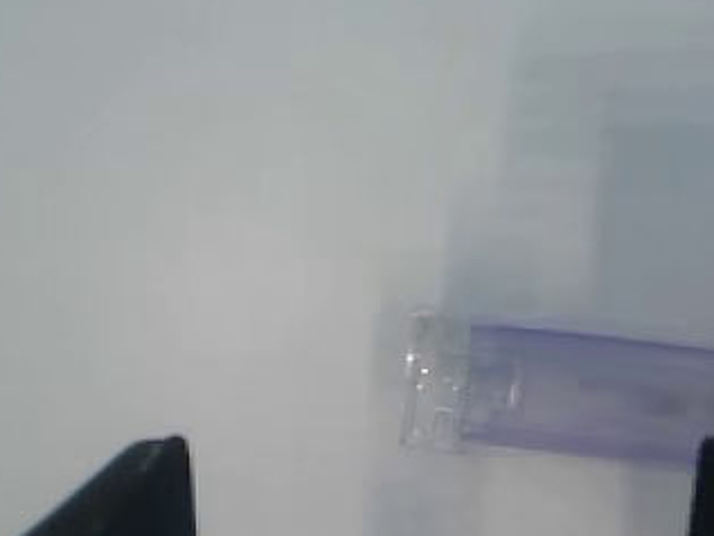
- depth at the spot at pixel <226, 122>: 12.3 in
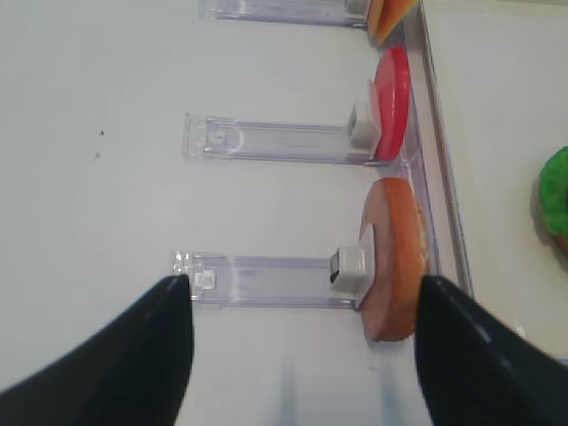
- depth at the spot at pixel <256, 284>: 13.4 in
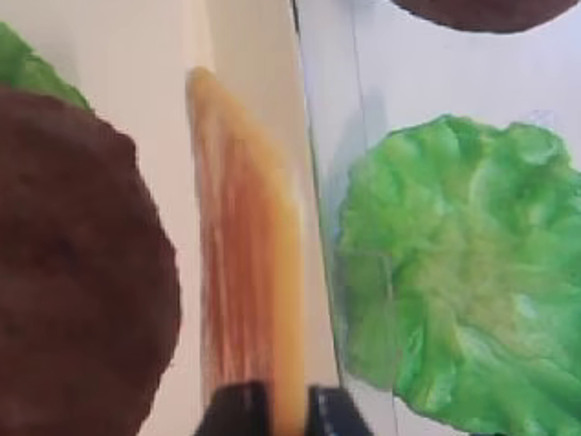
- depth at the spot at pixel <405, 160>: 11.7 in
